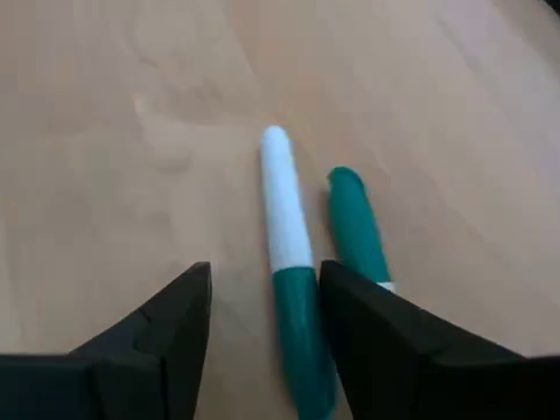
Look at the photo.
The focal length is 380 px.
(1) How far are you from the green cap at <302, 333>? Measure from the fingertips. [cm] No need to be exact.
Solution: The gap is 2 centimetres.
